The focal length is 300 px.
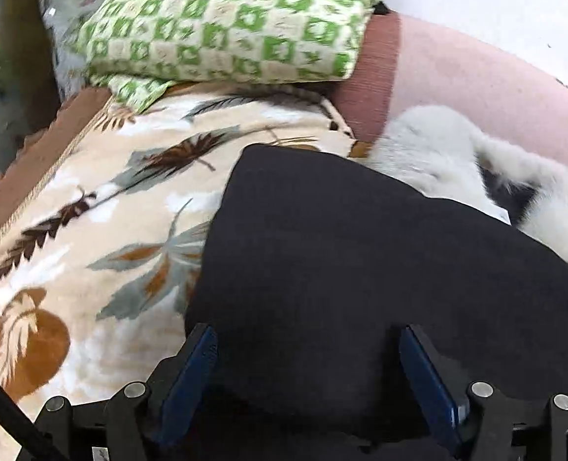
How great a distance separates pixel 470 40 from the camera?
440mm

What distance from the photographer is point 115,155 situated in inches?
14.90

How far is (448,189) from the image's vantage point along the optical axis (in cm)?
25.8

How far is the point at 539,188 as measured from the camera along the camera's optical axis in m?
0.290

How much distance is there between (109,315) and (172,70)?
389 mm

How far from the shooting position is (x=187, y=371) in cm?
8.4

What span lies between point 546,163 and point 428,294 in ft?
1.121

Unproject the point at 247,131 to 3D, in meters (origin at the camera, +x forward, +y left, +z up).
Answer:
(0.405, 0.052, 0.137)

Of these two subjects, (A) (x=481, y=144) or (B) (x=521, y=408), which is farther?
(A) (x=481, y=144)

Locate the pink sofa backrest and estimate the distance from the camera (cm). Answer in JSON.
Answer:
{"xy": [508, 91], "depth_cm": 38.0}

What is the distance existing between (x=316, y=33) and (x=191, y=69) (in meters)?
0.204

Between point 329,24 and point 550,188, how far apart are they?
0.354 m

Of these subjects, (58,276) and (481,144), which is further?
(481,144)

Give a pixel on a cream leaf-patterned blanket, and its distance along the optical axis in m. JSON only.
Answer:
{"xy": [81, 234], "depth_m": 0.282}

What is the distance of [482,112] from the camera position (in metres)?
0.397

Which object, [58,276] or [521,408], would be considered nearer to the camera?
[521,408]

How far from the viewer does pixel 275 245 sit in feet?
0.544

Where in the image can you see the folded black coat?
(361, 273)

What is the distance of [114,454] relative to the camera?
46 millimetres

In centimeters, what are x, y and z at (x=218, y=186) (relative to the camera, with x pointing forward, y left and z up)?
(33.9, 7.4, 5.0)
